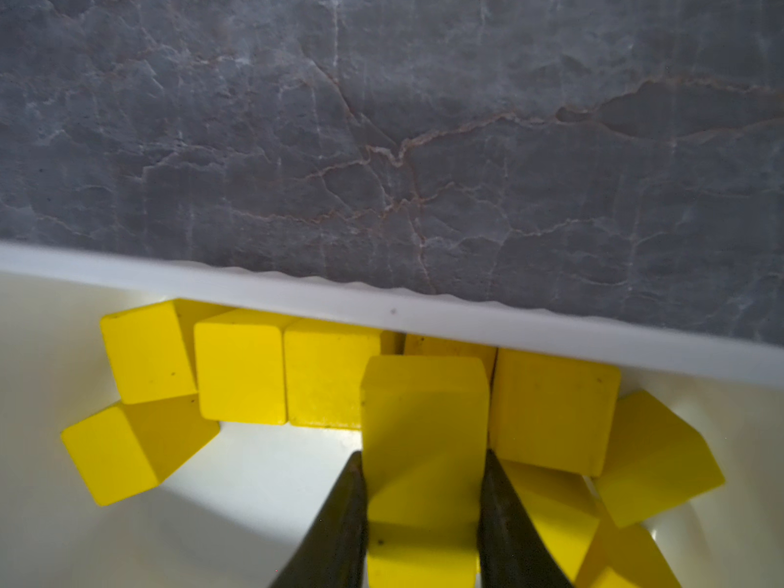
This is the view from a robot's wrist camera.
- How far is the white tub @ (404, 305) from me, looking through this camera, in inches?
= 2.3
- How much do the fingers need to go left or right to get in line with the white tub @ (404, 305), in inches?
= left 0.1
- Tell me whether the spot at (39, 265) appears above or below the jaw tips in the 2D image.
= above
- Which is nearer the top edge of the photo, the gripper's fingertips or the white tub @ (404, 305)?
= the white tub @ (404, 305)
